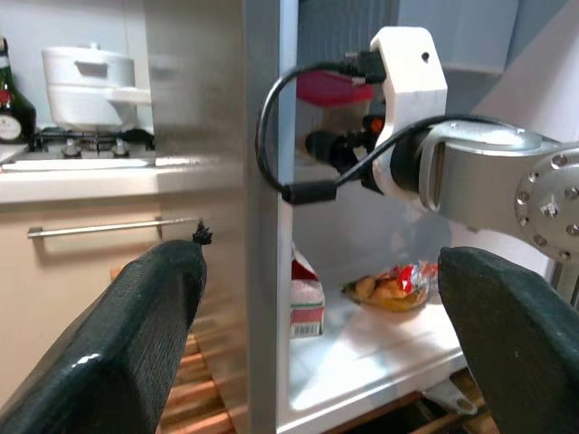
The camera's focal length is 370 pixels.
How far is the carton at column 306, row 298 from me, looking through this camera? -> 38.1 cm
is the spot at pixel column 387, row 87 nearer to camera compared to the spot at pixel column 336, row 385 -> Yes
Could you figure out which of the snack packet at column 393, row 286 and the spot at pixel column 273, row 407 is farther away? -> The snack packet at column 393, row 286
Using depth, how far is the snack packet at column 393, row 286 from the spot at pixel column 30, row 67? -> 104.1 cm
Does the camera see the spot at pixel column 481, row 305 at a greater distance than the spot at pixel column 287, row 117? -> No
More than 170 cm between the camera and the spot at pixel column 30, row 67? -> No
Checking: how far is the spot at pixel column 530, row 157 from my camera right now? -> 17.4 cm
